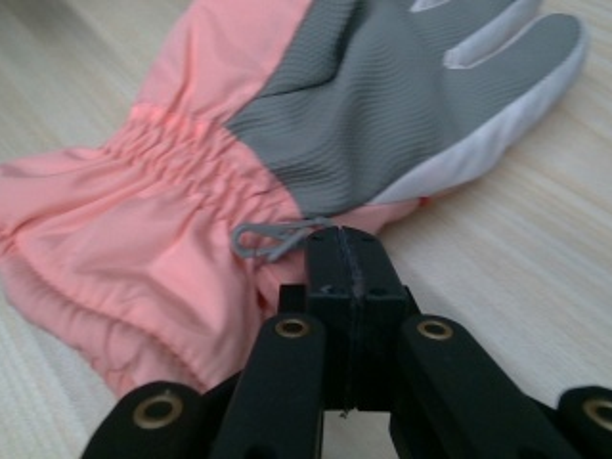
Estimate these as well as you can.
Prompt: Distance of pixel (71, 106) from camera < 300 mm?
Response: Yep.

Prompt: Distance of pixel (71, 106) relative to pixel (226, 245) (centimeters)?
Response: 11.7 cm.

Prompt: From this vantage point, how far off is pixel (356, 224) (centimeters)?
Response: 11.9 cm.

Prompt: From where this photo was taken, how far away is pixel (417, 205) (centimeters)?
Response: 13.7 cm.

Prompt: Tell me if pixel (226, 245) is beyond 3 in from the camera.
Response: Yep.

